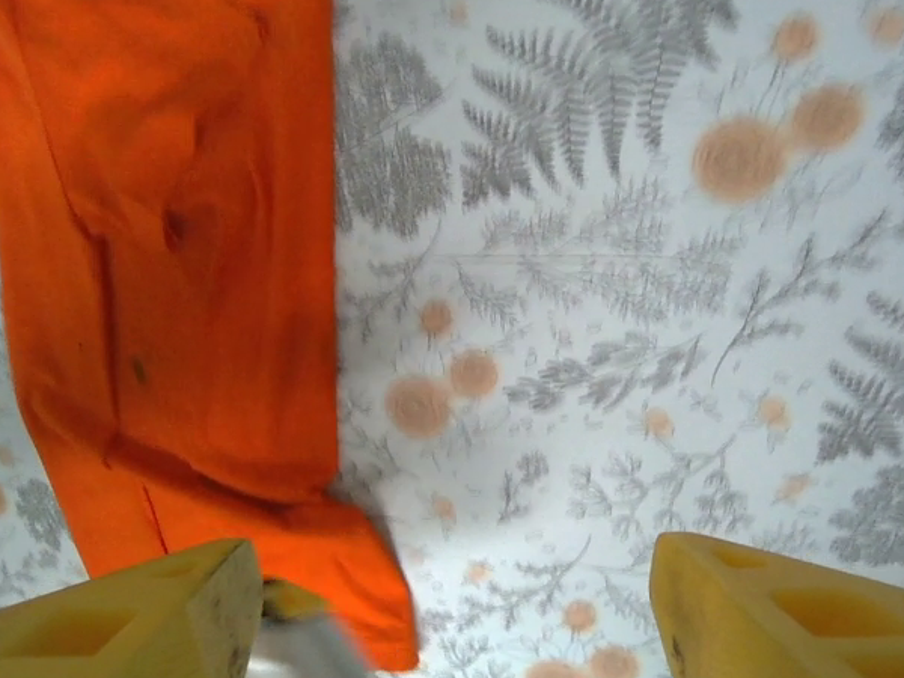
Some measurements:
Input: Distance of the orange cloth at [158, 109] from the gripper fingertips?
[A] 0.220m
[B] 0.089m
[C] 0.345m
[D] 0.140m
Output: [C] 0.345m
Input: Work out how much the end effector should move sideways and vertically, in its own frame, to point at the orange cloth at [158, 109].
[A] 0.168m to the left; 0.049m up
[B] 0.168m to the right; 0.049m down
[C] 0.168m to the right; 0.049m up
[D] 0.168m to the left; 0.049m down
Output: [A] 0.168m to the left; 0.049m up
